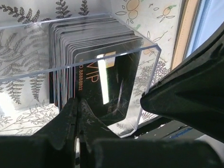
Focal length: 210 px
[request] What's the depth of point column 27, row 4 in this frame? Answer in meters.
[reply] 0.137
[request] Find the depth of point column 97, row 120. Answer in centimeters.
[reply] 10.1
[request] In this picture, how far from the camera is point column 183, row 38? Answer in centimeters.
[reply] 24.1
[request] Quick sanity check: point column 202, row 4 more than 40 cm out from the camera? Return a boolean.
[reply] False
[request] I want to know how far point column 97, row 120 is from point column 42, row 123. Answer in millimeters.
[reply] 142
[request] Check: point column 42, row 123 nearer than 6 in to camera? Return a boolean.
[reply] False
